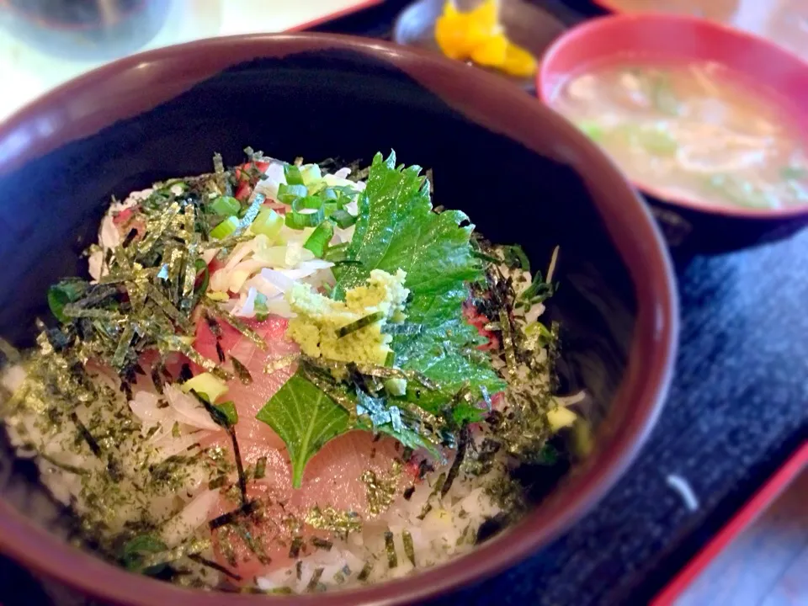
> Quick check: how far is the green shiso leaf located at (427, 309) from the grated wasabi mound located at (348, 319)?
26 mm
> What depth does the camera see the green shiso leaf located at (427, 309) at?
240 mm
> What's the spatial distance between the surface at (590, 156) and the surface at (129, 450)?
122 mm
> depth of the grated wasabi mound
219 mm
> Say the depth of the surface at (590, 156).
245 mm
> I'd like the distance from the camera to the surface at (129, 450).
240 mm
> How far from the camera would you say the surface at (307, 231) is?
251 mm
